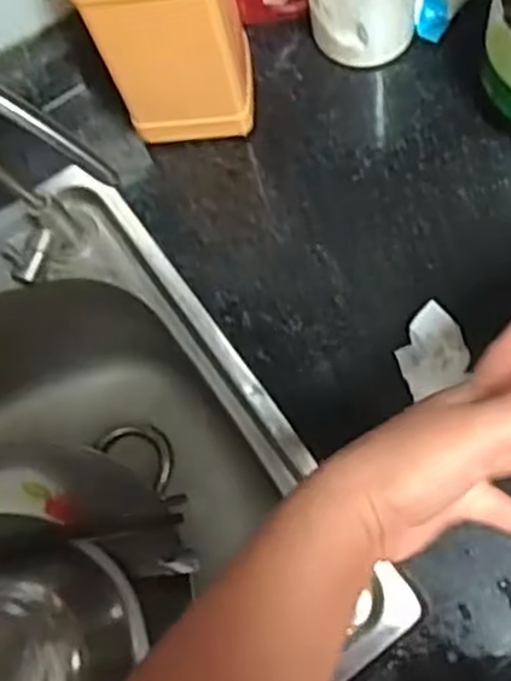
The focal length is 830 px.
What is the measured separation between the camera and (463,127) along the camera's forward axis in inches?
23.69

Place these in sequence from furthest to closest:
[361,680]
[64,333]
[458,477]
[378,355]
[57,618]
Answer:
[64,333] > [57,618] > [378,355] > [361,680] > [458,477]

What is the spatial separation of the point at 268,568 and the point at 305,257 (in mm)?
308

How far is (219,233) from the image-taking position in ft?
1.99

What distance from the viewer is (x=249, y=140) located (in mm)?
626

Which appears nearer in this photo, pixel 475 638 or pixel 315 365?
pixel 475 638

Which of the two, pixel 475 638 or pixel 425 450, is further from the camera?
pixel 475 638

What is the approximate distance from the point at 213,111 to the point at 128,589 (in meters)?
0.36

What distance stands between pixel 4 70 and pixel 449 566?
1.528 feet

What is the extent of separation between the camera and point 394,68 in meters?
0.63

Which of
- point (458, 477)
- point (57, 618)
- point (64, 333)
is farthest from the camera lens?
point (64, 333)

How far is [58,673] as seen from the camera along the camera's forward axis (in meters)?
0.62

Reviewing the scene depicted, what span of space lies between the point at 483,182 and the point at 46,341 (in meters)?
0.42

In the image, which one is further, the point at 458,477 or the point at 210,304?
the point at 210,304

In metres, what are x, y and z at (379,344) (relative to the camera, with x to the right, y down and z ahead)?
(0.085, 0.003, 0.561)

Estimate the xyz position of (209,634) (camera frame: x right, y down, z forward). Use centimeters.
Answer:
(-1.6, 10.9, 32.1)

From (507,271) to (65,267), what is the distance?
0.32 metres

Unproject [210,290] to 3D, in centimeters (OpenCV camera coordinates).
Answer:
(-3.1, -3.6, 59.2)

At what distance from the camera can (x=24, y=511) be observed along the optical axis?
2.219 ft

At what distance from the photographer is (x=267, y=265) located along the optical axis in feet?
1.95

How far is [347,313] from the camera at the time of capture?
575 millimetres

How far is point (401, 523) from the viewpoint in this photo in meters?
0.34

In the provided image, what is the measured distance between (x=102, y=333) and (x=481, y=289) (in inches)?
14.73
